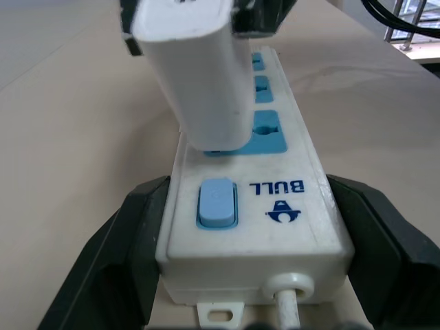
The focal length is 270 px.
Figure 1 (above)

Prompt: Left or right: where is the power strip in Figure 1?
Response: Right

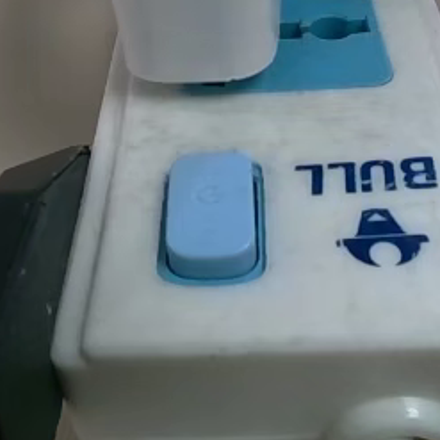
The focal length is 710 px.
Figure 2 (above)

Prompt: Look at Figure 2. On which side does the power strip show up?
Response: Right

